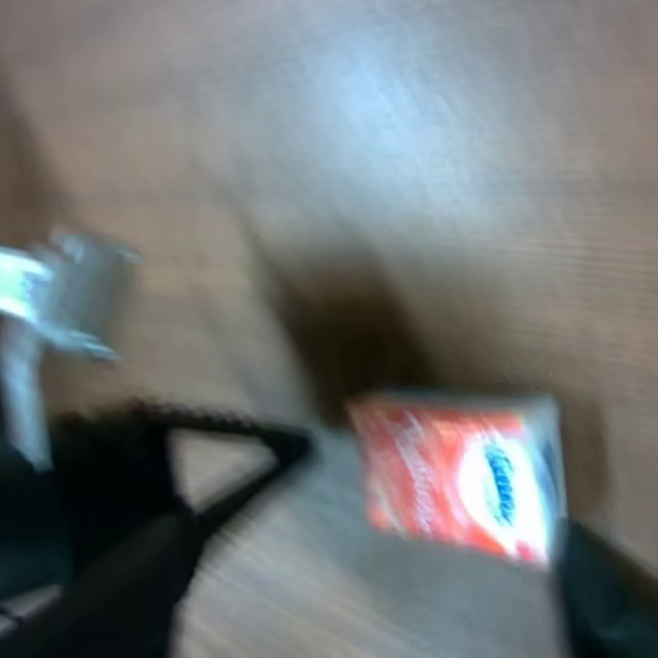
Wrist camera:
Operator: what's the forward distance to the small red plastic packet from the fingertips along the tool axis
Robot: Approx. 90 mm.
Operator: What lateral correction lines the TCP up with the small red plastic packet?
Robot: 31 mm to the right, roughly.
